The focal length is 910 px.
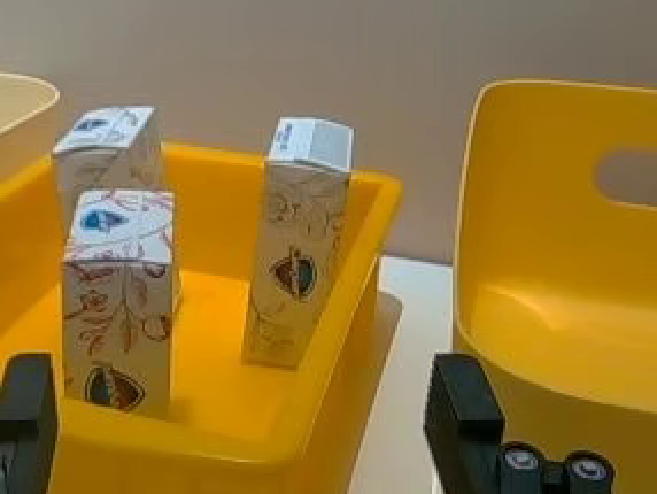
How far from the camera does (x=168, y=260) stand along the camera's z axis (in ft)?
0.919

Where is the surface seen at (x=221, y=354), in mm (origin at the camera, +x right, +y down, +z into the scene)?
(-51, 50, 421)

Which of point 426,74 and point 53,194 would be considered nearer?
point 53,194

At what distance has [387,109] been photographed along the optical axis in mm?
512

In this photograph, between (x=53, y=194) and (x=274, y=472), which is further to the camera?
(x=53, y=194)

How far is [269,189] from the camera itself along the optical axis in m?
0.375

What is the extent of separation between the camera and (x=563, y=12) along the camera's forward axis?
472 millimetres

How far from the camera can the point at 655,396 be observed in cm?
43.8

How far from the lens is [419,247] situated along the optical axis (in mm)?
541

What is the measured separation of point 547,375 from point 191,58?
262 millimetres

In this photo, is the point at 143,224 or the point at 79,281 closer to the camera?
the point at 79,281

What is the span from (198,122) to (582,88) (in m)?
0.217

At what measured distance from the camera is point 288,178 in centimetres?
37.1

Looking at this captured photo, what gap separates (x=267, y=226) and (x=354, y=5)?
170mm

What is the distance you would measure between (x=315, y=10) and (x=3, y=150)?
0.613ft

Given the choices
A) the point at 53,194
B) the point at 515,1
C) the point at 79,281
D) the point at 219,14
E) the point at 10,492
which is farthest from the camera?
the point at 219,14

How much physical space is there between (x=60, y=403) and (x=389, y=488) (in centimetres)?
14.7

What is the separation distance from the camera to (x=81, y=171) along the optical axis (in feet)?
1.210

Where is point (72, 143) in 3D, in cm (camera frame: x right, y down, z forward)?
(-10.9, -4.4, 37.1)

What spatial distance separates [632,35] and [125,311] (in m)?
0.312

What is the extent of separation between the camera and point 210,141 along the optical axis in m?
0.545

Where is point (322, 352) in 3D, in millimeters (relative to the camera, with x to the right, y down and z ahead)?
(-3, 34, 300)

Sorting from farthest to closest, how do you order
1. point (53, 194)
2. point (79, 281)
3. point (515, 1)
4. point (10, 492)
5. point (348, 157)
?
1. point (515, 1)
2. point (53, 194)
3. point (348, 157)
4. point (79, 281)
5. point (10, 492)
